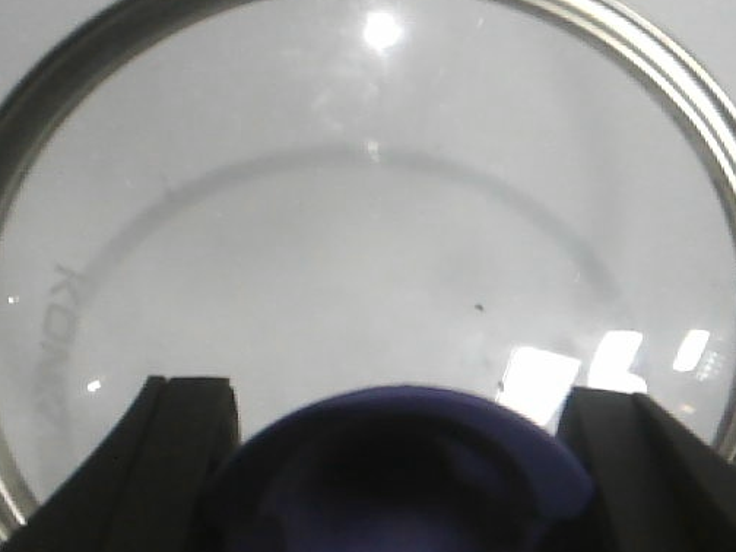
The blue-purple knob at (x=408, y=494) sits 97 mm from the camera.
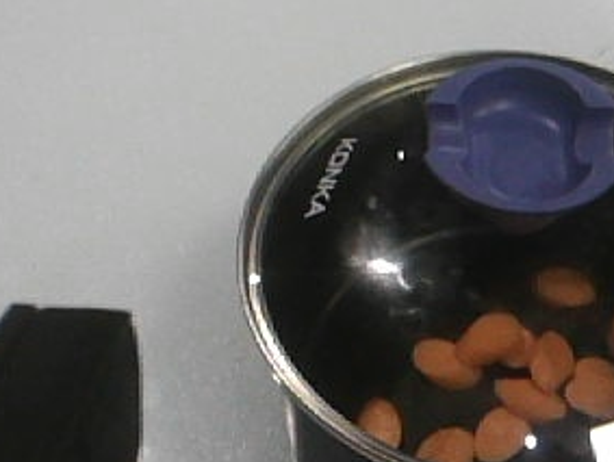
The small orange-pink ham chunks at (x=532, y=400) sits 385 mm from the camera.
